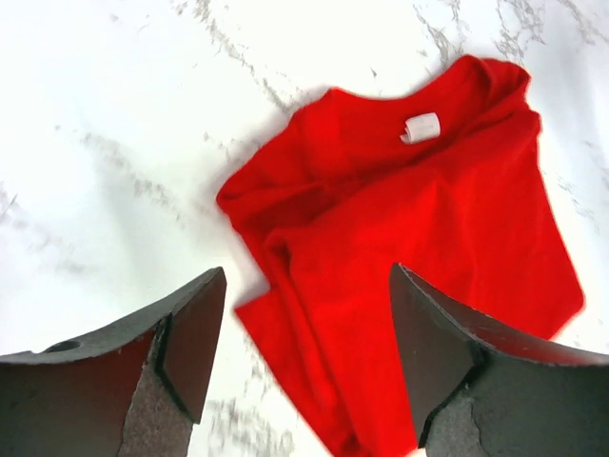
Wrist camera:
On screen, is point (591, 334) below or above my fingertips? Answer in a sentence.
In the picture, point (591, 334) is below the fingertips.
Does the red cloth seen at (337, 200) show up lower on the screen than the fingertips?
No.
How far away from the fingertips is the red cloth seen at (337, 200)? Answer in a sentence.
The fingertips are 10.3 centimeters from the red cloth seen at (337, 200).
